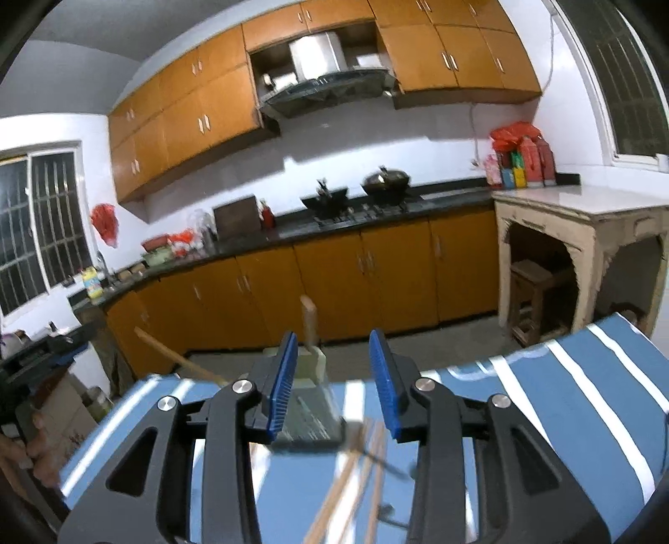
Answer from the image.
Which of pixel 421,130 and the holder at 309,401 is the camera farther from? Reply in plain English.
pixel 421,130
Which of pixel 289,68 and pixel 299,443 is the camera farther from? Reply in plain English.
pixel 289,68
Which of pixel 204,307 and pixel 182,223 is the camera farther from? Reply in plain English.
pixel 182,223
Which of pixel 423,309 and pixel 501,358 is the camera farther from? Reply in plain English.
pixel 423,309
Report the point-to-point distance between pixel 289,68 and pixel 182,223. Reply in plain English.
Straight line: 1.68 meters.
